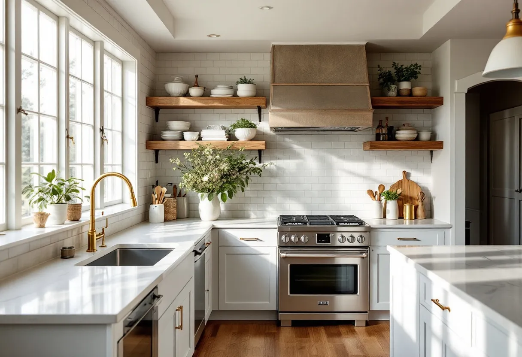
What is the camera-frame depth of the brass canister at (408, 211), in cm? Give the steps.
Opposite edges: (409, 203), (409, 219)
Actual size across the line of sight ~ 16.4 cm
Size in the image = 219 - 203 = 16 px
Focal length ~ 440 px
Depth = focal length * actual size / size in the image = 440 * 16.4 / 16 = 451.0 cm
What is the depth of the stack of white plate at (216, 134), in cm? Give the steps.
Opposite edges: (200, 135), (228, 135)
Actual size across the line of sight ~ 28.0 cm
Size in the image = 228 - 200 = 28 px
Depth = focal length * actual size / size in the image = 440 * 28.0 / 28 = 440.0 cm
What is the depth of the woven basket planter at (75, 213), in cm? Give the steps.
Opposite edges: (74, 203), (74, 221)
Actual size across the line of sight ~ 11.7 cm
Size in the image = 221 - 203 = 18 px
Depth = focal length * actual size / size in the image = 440 * 11.7 / 18 = 286.0 cm
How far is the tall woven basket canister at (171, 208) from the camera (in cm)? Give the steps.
Opposite edges: (170, 197), (170, 220)
Actual size across the line of sight ~ 23.3 cm
Size in the image = 220 - 197 = 23 px
Depth = focal length * actual size / size in the image = 440 * 23.3 / 23 = 445.7 cm
